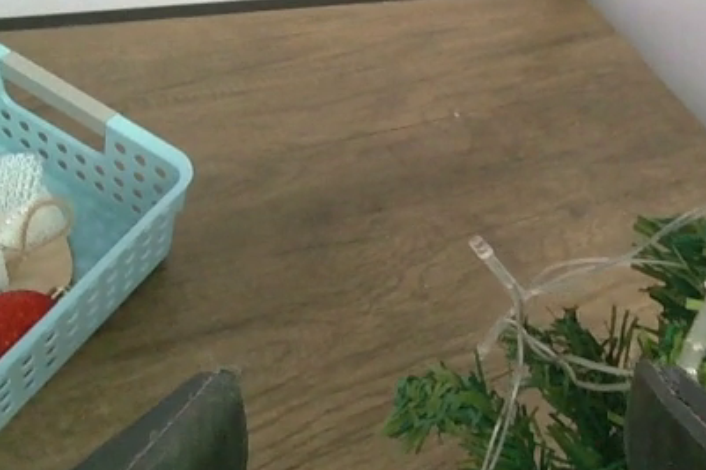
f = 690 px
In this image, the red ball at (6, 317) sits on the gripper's left.
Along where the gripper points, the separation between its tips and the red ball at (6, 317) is 8.4 inches.
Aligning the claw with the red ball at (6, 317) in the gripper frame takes 8.7 inches to the left and 6.0 inches down.
